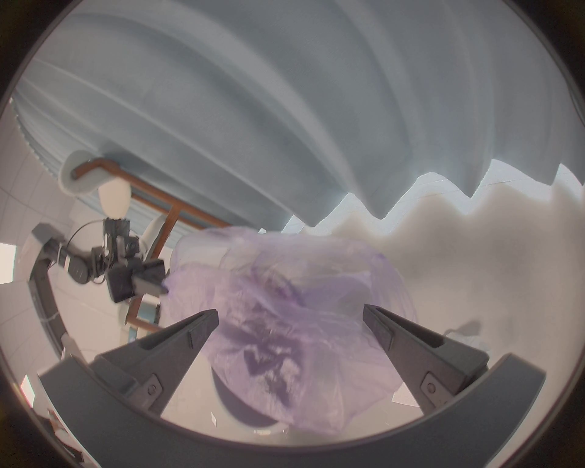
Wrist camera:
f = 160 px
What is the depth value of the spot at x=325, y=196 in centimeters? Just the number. 45.2
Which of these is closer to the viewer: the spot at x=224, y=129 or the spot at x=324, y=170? spot at x=224, y=129
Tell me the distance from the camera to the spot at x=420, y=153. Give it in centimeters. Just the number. 25.5
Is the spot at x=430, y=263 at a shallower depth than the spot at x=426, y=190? Yes.
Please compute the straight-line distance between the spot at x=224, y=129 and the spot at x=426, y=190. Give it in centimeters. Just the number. 48.9
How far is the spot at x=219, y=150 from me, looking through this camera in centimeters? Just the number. 28.4
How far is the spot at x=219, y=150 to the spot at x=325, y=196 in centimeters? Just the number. 30.5
